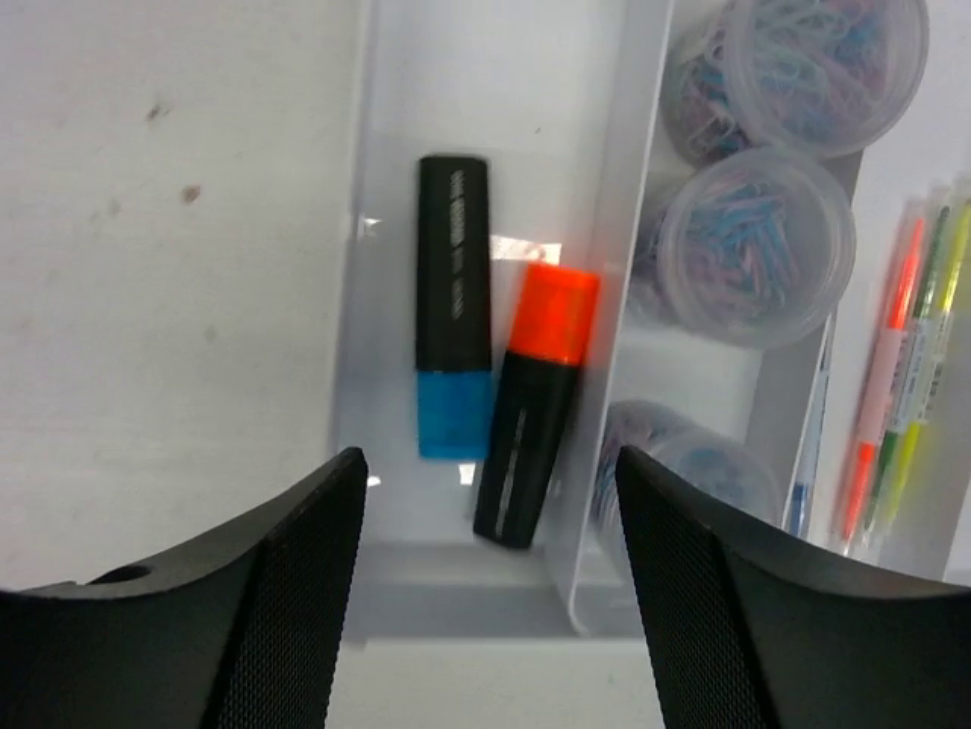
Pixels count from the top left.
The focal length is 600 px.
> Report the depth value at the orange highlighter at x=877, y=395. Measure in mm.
about 260 mm
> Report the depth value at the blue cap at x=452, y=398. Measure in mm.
about 215 mm
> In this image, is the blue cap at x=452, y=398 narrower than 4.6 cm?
yep
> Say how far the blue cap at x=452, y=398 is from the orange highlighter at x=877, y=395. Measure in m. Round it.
about 0.19 m
